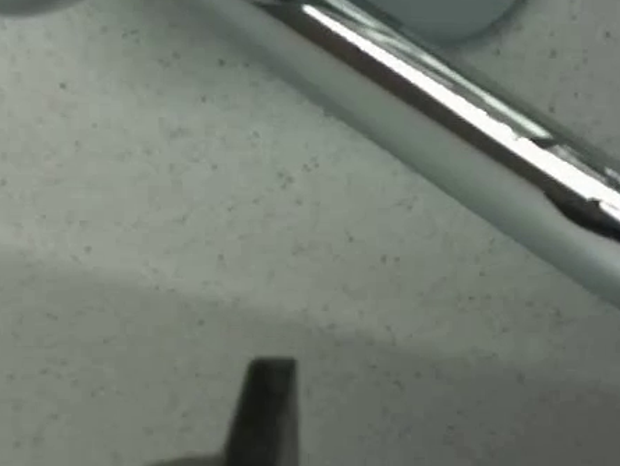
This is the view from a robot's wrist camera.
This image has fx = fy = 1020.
Work out how far the surface at (369, 434) is from the camera's viewpoint. Answer in cm. Round it. 32 centimeters.
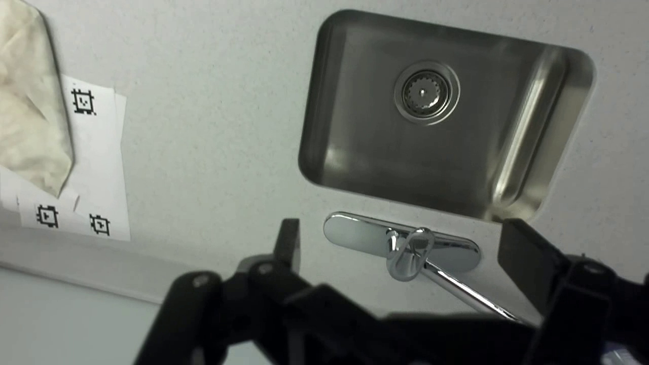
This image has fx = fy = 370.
Work out how far the surface at (289, 337) is from the camera's viewpoint. Answer in cm. Round it. 10 centimeters.
